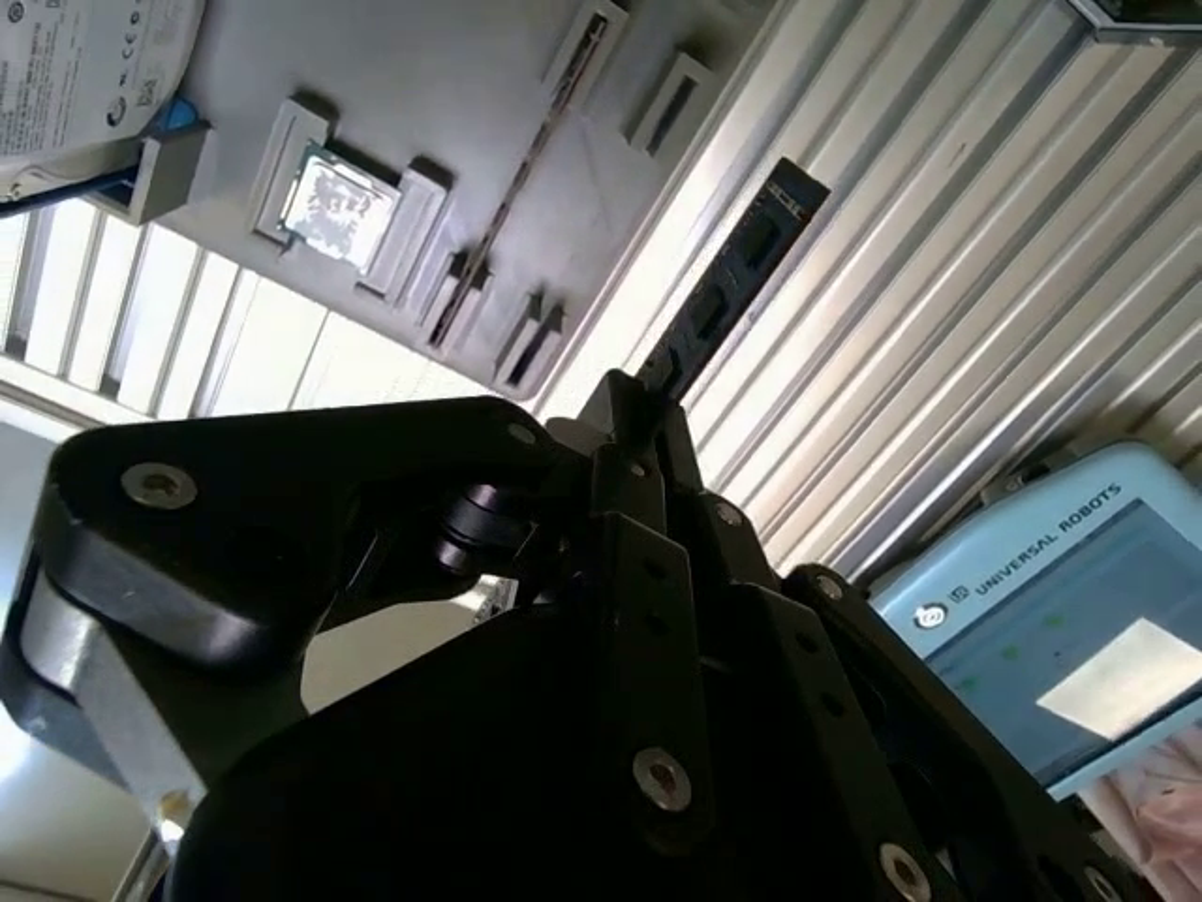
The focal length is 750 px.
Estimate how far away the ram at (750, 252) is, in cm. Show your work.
Actual size ≈ 4.9 cm
Edges: (652, 393), (806, 174)
Apparent size = √((806 - 652)² + (393 - 174)²) = 268 px
Depth = focal length × actual size / apparent size = 750 × 4.9 / 268 = 13.7 cm
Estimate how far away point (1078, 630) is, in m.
0.387
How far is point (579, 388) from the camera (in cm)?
34.3
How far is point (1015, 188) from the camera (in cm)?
30.0
